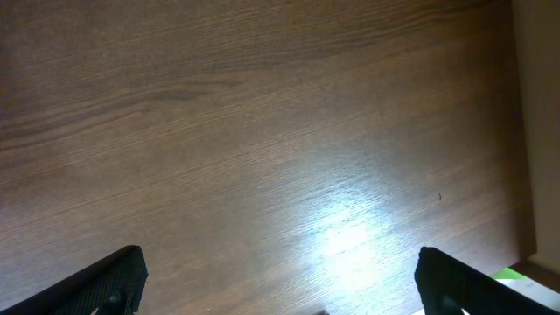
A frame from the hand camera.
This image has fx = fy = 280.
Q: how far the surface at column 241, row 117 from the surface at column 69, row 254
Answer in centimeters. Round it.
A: 23 cm
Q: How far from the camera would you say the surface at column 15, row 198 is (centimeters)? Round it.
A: 28 cm
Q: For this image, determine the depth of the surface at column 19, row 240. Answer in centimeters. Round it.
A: 29 cm
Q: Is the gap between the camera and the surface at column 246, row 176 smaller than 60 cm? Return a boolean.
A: true
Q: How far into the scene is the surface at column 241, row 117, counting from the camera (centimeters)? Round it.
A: 32 cm
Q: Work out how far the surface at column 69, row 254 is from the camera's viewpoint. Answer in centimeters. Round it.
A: 30 cm
